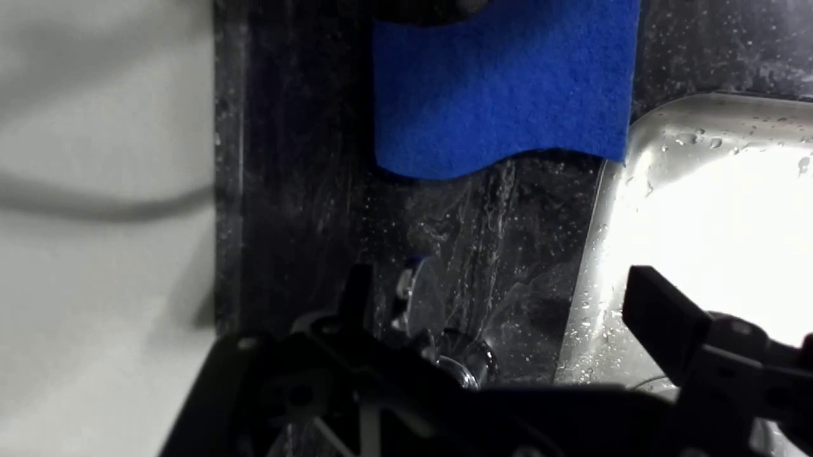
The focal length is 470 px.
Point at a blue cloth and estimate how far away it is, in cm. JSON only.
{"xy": [503, 83], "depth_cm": 19.9}
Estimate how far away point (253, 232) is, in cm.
16.9
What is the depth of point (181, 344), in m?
0.161
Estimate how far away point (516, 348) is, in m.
0.250
